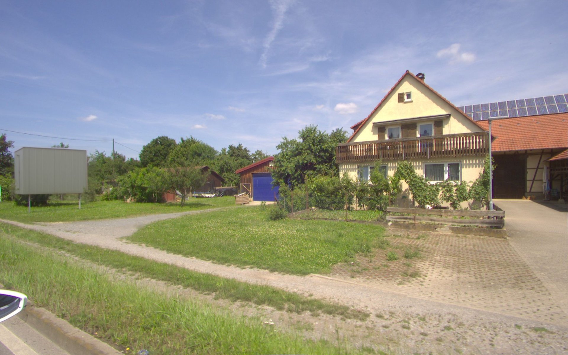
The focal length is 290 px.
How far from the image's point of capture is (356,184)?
18517 mm

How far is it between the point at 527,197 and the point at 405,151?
739 inches

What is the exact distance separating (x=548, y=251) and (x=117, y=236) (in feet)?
46.9

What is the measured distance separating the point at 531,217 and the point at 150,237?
19.8m

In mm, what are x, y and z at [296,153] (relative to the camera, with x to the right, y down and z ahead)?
(1131, -2676, 27510)

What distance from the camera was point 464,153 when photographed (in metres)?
16.7

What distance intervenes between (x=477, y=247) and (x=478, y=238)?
1.68 metres

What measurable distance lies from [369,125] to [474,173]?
7.69 metres

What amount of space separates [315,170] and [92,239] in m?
17.1

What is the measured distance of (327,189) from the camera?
1974 cm

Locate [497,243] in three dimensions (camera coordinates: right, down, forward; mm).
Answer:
(6917, 1900, 9428)

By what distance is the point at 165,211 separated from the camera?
2204 centimetres

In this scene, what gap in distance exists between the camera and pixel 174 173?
25.4m

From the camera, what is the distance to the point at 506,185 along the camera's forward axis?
94.2ft

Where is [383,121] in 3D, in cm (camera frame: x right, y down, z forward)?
(715, -425, 2101)

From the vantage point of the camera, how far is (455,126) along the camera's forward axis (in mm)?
18944

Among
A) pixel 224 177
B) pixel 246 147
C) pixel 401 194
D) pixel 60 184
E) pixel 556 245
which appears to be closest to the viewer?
pixel 556 245

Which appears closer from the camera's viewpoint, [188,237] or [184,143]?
[188,237]

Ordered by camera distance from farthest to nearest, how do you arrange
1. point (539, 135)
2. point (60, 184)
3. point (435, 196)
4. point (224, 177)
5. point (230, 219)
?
point (224, 177) > point (539, 135) > point (60, 184) > point (435, 196) > point (230, 219)

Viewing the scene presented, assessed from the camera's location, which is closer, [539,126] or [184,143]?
[539,126]

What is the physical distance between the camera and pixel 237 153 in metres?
68.9

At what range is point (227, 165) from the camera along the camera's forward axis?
52.0m

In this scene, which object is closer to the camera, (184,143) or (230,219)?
(230,219)
